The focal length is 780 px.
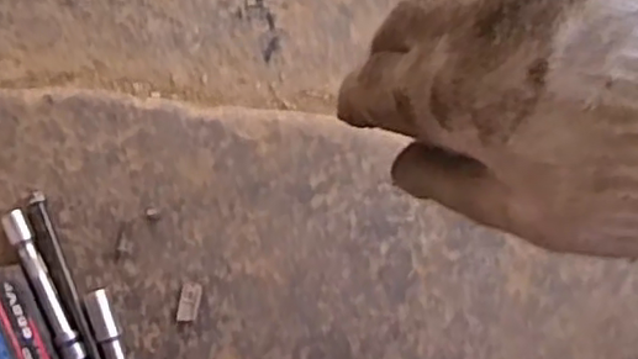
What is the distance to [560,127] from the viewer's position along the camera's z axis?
0.724 feet

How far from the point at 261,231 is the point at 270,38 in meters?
0.16

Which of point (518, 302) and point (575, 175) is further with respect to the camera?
point (518, 302)

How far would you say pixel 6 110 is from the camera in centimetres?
63.8

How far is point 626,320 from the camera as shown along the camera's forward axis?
63.1cm

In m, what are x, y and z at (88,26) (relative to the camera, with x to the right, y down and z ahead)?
(-0.201, -0.133, 0.658)

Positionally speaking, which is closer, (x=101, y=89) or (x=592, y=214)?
(x=592, y=214)

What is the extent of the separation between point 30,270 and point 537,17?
19.98 inches

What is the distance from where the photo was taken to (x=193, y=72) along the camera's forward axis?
65.6cm

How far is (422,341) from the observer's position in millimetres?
631

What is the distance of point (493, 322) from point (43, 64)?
1.419 feet

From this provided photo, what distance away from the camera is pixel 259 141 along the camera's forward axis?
636mm

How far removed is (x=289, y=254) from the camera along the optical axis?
2.072ft

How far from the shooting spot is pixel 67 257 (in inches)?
24.78

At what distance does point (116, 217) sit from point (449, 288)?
27.5 cm

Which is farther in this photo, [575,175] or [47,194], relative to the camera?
[47,194]

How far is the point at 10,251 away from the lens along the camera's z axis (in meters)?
0.64

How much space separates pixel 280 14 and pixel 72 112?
0.638 ft

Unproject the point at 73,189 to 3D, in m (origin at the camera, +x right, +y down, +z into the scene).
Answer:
(-0.206, 0.008, 0.633)

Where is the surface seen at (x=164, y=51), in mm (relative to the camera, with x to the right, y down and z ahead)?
(-133, -110, 657)

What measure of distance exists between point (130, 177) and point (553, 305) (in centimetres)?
35.2
